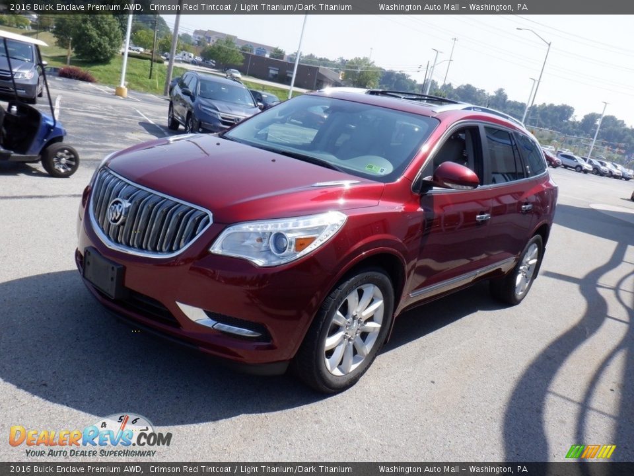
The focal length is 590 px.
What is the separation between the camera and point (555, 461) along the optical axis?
3.53 meters

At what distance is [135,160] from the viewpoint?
3779 mm

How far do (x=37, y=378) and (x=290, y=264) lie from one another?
1.56m

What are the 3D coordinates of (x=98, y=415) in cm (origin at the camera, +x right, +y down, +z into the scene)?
(-113, 92, 306)

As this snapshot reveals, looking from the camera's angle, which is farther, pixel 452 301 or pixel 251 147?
pixel 452 301

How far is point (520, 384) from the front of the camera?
14.6 feet

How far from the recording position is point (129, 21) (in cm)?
2655

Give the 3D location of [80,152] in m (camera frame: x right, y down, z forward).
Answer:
(-4.26, -1.54, 10.61)

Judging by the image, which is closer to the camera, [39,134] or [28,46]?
[39,134]

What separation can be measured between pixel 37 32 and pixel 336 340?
7435cm

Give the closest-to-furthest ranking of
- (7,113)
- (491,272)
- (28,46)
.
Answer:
(491,272) → (7,113) → (28,46)

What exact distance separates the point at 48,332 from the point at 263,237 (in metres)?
1.70

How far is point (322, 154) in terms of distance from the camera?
4.27 metres

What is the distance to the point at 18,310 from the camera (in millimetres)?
4012

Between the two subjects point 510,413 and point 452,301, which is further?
point 452,301

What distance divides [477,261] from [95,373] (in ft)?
10.2

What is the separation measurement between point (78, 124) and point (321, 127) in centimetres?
1096

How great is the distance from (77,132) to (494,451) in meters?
11.7

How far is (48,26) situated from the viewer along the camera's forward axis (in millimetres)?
66750

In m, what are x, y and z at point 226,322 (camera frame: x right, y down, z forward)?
(-0.48, 0.45, 3.14)

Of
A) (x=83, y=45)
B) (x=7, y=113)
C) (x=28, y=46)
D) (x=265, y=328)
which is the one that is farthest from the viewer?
(x=83, y=45)

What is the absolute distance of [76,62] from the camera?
50.1 meters

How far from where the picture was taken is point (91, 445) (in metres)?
2.85
